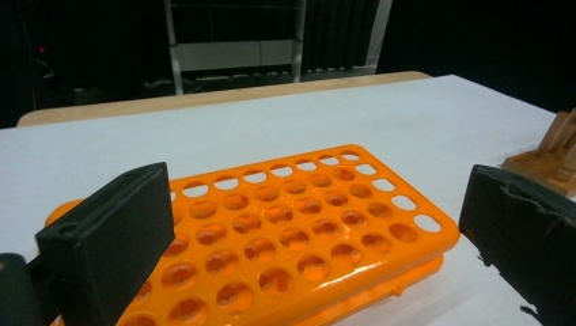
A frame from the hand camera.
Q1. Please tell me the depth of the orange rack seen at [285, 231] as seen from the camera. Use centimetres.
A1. 18.6 centimetres

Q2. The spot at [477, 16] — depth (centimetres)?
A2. 104.0 centimetres

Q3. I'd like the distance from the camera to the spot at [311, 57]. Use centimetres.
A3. 245.5 centimetres

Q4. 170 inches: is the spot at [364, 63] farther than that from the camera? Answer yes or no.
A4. No

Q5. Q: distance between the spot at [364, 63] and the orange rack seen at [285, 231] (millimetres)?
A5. 2845 millimetres

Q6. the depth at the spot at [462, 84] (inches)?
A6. 24.1 inches

